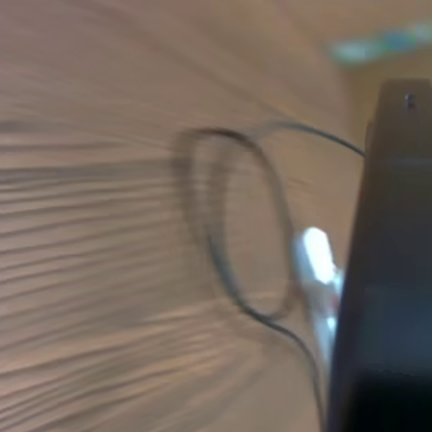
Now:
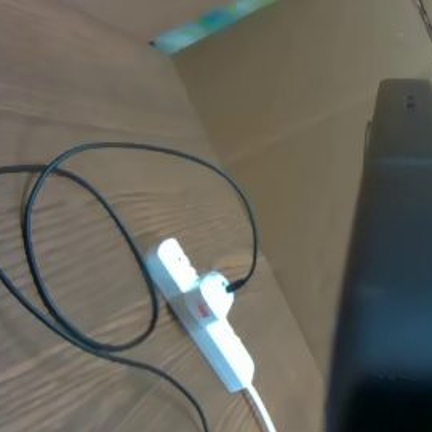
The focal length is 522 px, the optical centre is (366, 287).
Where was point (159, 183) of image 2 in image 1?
[315, 176]
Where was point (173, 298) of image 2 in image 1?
[309, 285]
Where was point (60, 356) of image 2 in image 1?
[221, 308]
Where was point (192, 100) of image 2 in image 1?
[351, 109]
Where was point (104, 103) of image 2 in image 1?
[290, 93]
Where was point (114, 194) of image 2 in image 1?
[283, 176]
